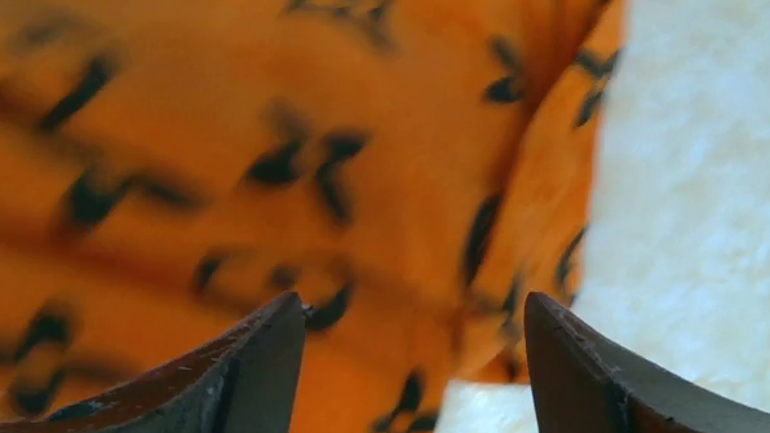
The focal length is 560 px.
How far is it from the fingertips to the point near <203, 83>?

12.3 centimeters

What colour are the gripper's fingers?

Dark grey or black

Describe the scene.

A blurry close-up shows a patterned orange cloth with dark leaf-like marks, creased and folded over at its right edge. It lies on a pale, mottled surface. Two dark gripper fingers reach in from the bottom of the view, and nothing is clearly held between them.

